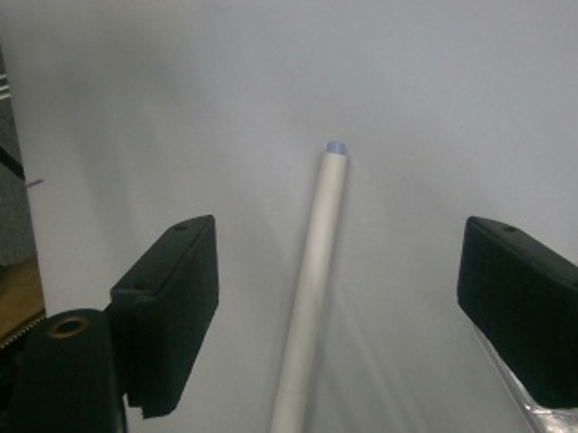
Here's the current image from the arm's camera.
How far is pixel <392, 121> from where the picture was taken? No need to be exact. approx. 9 inches
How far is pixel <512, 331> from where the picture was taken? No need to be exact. approx. 3 inches
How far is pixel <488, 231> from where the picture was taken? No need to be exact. approx. 3 inches
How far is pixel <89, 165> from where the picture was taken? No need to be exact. approx. 8 inches
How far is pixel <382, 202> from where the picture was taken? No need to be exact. approx. 8 inches
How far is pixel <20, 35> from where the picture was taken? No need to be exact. approx. 10 inches
